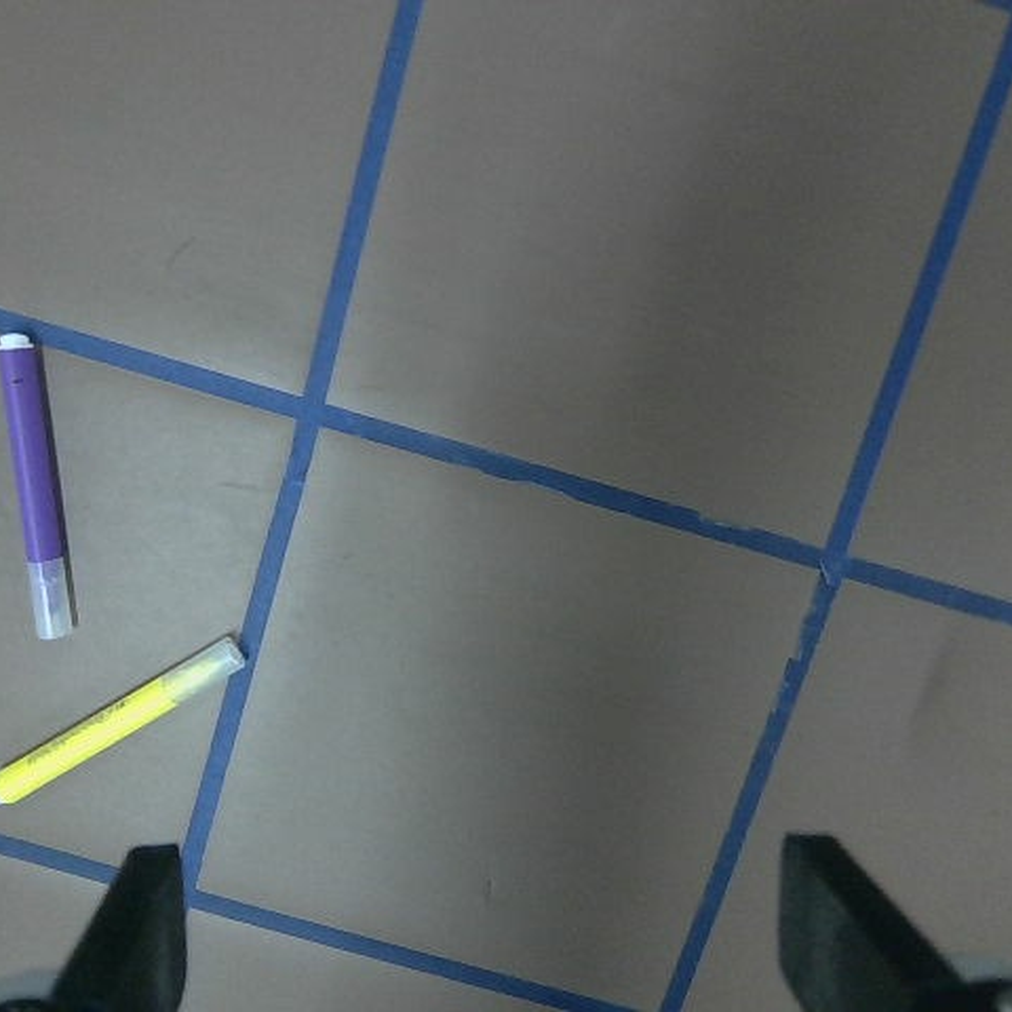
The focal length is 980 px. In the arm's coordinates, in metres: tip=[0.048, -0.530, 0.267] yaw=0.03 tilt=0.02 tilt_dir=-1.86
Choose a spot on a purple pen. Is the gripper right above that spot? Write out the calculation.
Purple pen: at (17, 357)
Spot straight below the gripper: (435, 557)
Offset right in the image ≈ -0.175 m
Offset up in the image ≈ 0.092 m
Image right, in the arm's axes = (cos(yaw), sin(yaw)) = (cos(0.03), sin(0.03)) = (1.000, 0.030)
Image up, in the arm's axes = (-sin(yaw), cos(yaw)) = (-0.030, 1.000)
Move = offset right · image right + offset up · image up = -0.175 · (1.000, 0.030) + 0.092 · (-0.030, 1.000) = (-0.178, 0.087) m
New position = tip + move = (0.048, -0.530) + (-0.178, 0.087) = (-0.130, -0.443) m
Distance to move = √((-0.178)² + 0.087²) = 0.198 m
Lined up (within 0.02 m)? 0.198 ≥ 0.02, so no
